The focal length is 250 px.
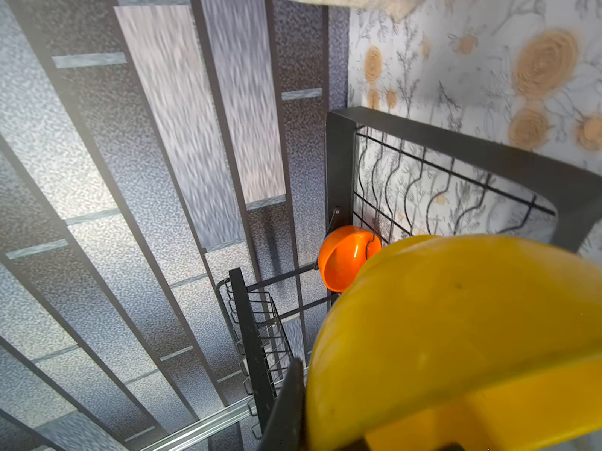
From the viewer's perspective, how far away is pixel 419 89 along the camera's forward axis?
0.907 feet

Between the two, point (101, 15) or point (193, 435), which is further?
point (193, 435)

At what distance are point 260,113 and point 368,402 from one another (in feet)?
1.418

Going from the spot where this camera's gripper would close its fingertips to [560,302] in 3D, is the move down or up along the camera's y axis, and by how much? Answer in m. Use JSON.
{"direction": "up", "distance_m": 0.036}

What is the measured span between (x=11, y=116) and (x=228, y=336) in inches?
20.96

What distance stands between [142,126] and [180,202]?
0.121 metres

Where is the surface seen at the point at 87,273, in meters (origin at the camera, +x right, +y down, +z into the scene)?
(-0.364, 0.077, 0.443)

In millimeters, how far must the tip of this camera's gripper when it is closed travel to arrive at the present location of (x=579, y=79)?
235

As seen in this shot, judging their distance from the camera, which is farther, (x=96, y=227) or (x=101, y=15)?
(x=96, y=227)

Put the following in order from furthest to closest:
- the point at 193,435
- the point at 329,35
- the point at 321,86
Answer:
the point at 193,435 > the point at 321,86 > the point at 329,35

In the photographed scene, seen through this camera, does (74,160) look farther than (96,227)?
No

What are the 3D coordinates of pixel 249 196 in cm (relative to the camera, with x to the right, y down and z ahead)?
(-9.7, -5.1, 48.5)

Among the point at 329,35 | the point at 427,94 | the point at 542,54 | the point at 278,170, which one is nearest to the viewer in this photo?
the point at 542,54

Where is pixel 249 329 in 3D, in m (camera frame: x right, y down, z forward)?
(-0.061, 0.116, 0.304)

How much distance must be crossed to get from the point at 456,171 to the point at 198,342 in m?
0.629

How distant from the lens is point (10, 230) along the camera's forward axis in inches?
14.72

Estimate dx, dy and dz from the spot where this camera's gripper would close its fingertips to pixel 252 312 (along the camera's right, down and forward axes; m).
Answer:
(-0.066, 0.053, 0.231)

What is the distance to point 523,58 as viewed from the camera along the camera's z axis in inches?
7.21

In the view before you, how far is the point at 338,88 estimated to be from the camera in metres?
0.442

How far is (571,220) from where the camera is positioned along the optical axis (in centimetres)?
12.9

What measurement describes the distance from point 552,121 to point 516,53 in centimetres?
5.6

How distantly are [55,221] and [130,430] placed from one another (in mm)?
583

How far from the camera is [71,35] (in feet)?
1.011

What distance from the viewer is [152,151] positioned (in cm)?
39.2

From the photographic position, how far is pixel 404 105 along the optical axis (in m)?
0.303

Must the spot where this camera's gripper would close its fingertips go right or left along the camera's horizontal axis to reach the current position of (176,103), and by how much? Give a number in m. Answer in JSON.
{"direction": "left", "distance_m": 0.185}

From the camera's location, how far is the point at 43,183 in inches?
14.23
